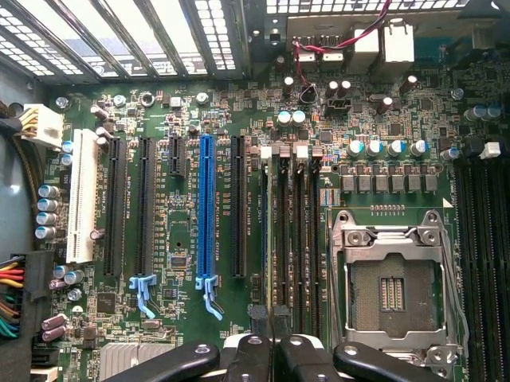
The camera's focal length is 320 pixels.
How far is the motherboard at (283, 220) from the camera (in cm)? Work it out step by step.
Actual size: about 27.5 cm
Edge pixels: (45, 221), (470, 220)
Apparent size = sqrt((470 - 45)^2 + (221 - 220)^2) = 425 px
Distance from the camera = focal length * actual size / apparent size = 320 * 27.5 / 425 = 20.7 cm
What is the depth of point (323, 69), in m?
0.209
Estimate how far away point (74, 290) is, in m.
0.204
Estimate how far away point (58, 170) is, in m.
0.215
